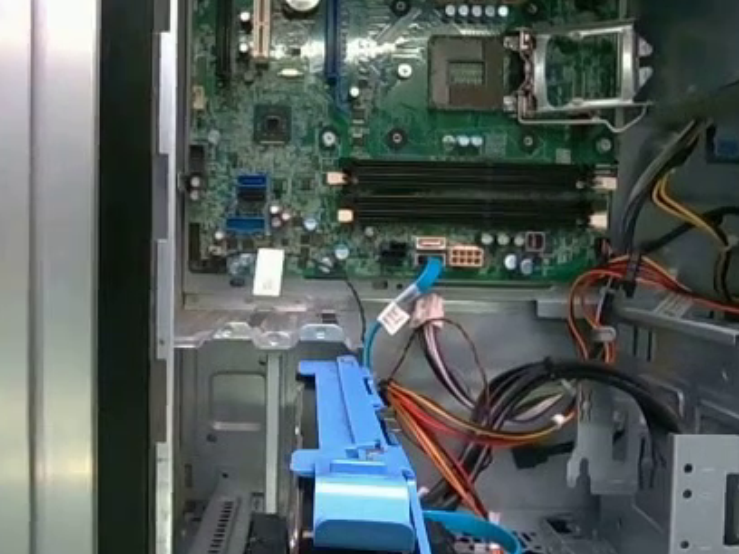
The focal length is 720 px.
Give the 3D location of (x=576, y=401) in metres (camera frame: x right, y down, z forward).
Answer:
(0.108, 0.065, 0.389)

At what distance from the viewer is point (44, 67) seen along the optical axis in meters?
0.41

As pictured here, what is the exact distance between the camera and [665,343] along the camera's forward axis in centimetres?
36.5

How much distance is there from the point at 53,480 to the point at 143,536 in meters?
0.20

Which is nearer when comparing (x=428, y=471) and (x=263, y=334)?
(x=263, y=334)

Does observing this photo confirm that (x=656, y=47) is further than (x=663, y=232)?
No

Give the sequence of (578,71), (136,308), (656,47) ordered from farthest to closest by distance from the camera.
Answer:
(578,71)
(656,47)
(136,308)

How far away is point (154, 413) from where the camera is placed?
0.26 metres

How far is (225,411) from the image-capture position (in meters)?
0.43

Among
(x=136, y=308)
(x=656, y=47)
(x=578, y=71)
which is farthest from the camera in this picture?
(x=578, y=71)

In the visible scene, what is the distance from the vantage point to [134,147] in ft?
0.83

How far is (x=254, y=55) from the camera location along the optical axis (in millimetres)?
393

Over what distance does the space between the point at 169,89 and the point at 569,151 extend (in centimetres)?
25.2

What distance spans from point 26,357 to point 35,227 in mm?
80

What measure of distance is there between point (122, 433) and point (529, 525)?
28.2 centimetres

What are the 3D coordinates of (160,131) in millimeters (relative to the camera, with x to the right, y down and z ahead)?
(-77, -54, 257)

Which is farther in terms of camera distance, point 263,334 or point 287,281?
point 287,281

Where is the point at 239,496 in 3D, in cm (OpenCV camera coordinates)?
(-7.8, 13.2, 42.4)

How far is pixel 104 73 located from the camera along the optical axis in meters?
0.25

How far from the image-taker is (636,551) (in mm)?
394

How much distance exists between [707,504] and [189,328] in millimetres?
220

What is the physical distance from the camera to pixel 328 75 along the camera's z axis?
1.329 ft

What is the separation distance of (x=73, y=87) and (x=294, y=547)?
0.36m
